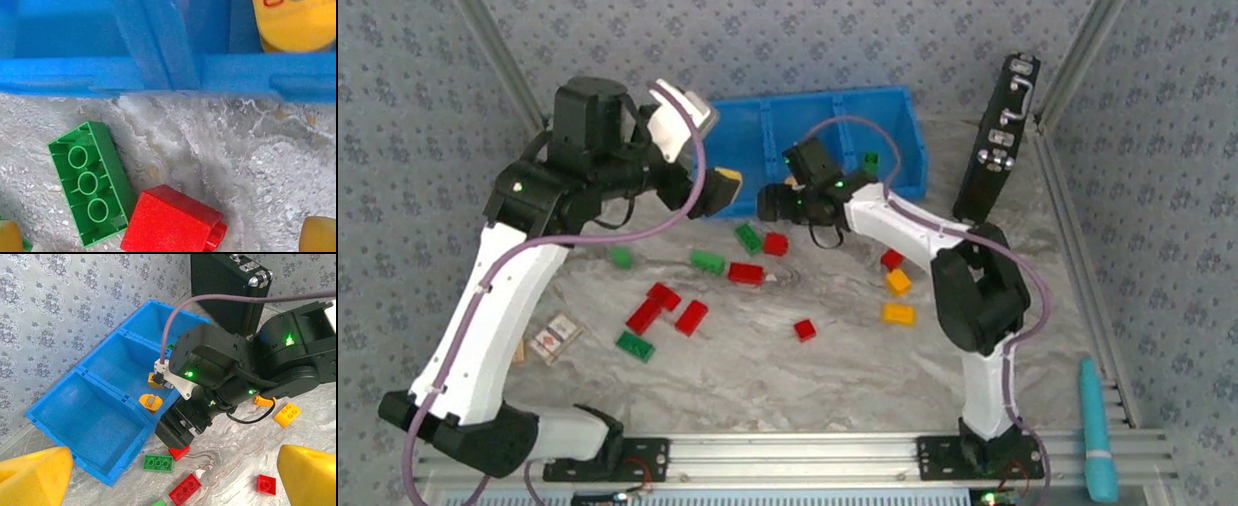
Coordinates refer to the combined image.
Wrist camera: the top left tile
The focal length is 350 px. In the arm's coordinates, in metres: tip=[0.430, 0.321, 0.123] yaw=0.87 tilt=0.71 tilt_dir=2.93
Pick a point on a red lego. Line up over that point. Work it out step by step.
Red lego: at (173, 234)
Where the gripper would land: (231, 199)
Gap right in the image ≈ -0.023 m
Gap up in the image ≈ -0.014 m
Image right, in the arm's axes = (cos(yaw), sin(yaw)) = (cos(0.87), sin(0.87)) = (0.645, 0.764)
Image up, in the arm's axes = (-sin(yaw), cos(yaw)) = (-0.764, 0.645)
Move = gap right × image right + gap up × image up = -0.023 × (0.645, 0.764) + (-0.014) × (-0.764, 0.645) = (-0.004, -0.027) m
Goal = tip + move = (0.430, 0.321) + (-0.004, -0.027) = (0.426, 0.294) m
Length of the move = √((-0.004)² + (-0.027)²) = 0.027 m
Lined up to begin with (within 0.02 m)? 0.027 ≥ 0.02, so no
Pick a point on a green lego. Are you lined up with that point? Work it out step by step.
Green lego: at (90, 181)
Where the gripper would land: (231, 199)
Gap right in the image ≈ -0.079 m
Gap up in the image ≈ 0.010 m
Image right, in the arm's axes = (cos(yaw), sin(yaw)) = (cos(0.87), sin(0.87)) = (0.645, 0.764)
Image up, in the arm's axes = (-sin(yaw), cos(yaw)) = (-0.764, 0.645)
Move = gap right × image right + gap up × image up = -0.079 × (0.645, 0.764) + 0.010 × (-0.764, 0.645) = (-0.059, -0.054) m
Goal = tip + move = (0.430, 0.321) + (-0.059, -0.054) = (0.371, 0.267) m
Length of the move = √((-0.059)² + (-0.054)²) = 0.080 m
Lined up (within 0.02 m)? 0.080 ≥ 0.02, so no
